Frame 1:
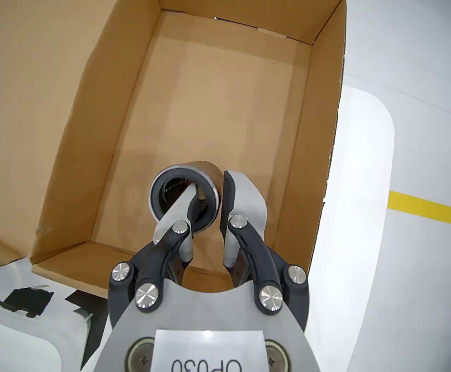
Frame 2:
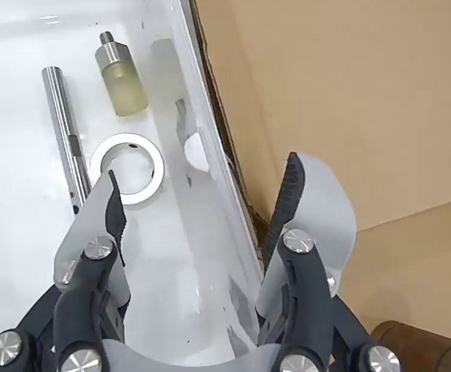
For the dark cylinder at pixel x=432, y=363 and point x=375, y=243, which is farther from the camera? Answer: point x=375, y=243
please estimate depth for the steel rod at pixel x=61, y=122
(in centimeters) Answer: roughly 19.1 centimetres
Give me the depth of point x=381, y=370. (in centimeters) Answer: roughly 6.8 centimetres
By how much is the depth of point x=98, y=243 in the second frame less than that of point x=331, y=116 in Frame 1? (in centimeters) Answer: 6.0 centimetres
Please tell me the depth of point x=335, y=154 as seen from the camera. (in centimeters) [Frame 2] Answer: roughly 17.9 centimetres
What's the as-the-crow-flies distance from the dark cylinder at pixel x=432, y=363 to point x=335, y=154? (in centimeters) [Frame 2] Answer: roughly 15.6 centimetres
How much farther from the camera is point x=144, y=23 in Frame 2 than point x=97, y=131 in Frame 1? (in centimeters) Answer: 4.1 centimetres
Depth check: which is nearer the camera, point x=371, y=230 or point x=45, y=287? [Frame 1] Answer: point x=45, y=287
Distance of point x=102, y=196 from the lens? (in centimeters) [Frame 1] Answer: roughly 19.2 centimetres
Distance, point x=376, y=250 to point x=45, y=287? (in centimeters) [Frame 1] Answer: roughly 36.6 centimetres
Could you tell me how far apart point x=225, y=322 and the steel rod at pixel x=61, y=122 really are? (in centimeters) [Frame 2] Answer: roughly 18.1 centimetres
